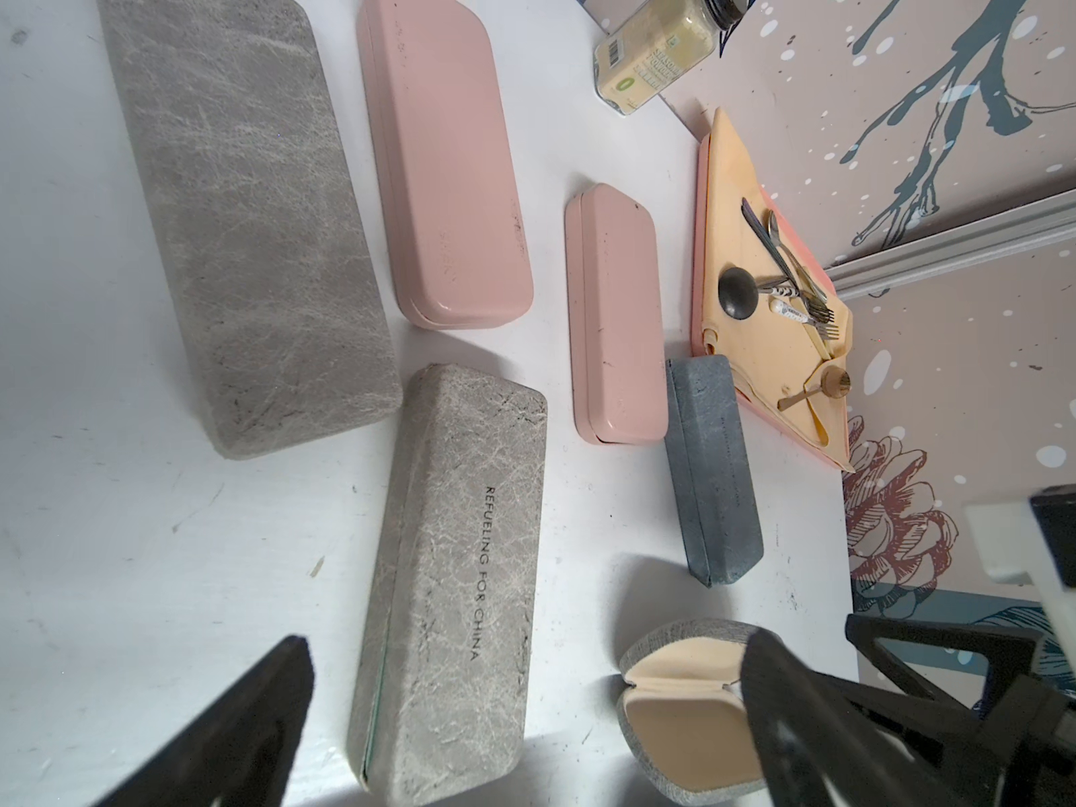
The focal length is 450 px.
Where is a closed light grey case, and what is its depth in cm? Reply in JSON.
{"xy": [453, 573], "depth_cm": 18.6}
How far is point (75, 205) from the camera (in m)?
0.153
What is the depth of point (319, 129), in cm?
17.5
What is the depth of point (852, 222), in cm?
65.9
